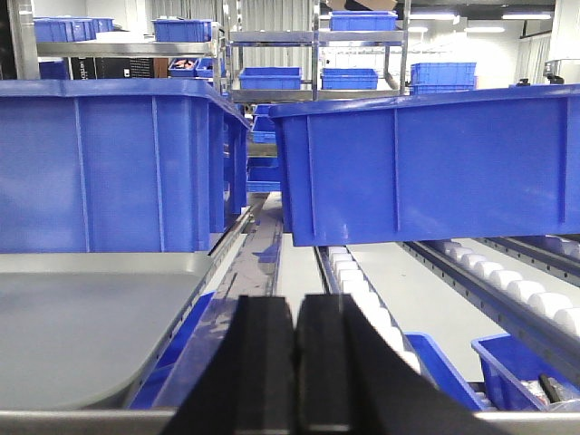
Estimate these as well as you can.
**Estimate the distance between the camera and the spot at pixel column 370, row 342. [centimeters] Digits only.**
9.0

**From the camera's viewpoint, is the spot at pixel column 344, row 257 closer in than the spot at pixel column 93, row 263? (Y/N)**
N

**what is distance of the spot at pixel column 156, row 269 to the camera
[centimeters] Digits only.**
40.3

